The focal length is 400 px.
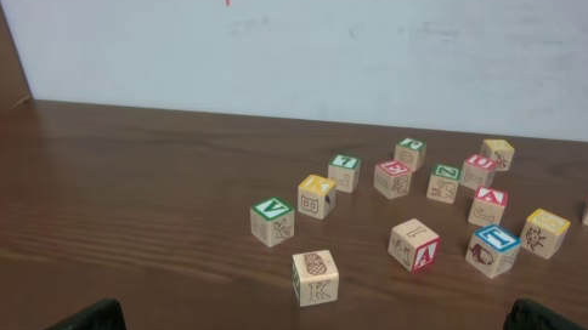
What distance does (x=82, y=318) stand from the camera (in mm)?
80

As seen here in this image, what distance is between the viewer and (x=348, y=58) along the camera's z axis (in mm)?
576

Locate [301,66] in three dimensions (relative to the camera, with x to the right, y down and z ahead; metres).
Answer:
(0.012, -0.146, 0.592)

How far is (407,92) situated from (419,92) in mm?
18

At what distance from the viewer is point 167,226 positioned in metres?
0.386

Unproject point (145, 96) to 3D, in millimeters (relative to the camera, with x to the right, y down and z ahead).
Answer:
(-240, -111, 656)

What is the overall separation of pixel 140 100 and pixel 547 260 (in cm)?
60.8

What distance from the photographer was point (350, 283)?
1.056 ft

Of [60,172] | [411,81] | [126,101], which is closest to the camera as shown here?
[60,172]

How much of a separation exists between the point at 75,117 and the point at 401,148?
48.8cm

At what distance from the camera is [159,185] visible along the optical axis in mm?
454

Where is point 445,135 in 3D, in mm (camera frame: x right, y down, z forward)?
(226, -44, 582)

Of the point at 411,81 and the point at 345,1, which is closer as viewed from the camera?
the point at 345,1

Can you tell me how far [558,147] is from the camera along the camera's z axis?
55.5 cm

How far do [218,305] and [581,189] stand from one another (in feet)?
1.433

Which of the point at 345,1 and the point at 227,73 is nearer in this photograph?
the point at 345,1

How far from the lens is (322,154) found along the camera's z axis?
0.521 m

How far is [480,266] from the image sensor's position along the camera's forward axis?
33.1 cm

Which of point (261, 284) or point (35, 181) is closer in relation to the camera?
point (261, 284)

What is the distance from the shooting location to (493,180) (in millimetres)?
469

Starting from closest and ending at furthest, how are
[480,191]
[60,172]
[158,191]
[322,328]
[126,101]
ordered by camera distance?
[322,328], [480,191], [158,191], [60,172], [126,101]

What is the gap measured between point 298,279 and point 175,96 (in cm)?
44.9

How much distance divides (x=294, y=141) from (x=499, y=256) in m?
0.316
